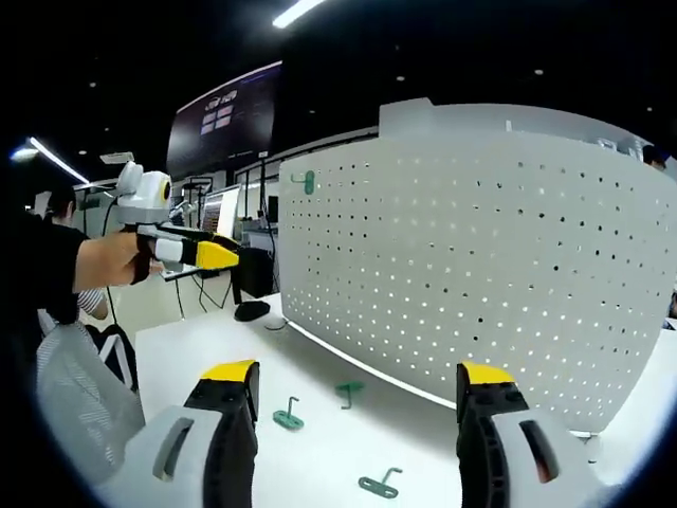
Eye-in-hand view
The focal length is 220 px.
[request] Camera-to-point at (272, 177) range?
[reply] 173.7 inches.
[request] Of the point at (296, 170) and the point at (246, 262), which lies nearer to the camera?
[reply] The point at (296, 170).
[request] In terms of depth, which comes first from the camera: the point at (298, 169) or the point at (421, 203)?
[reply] The point at (421, 203).
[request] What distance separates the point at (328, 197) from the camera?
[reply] 14.2 inches.
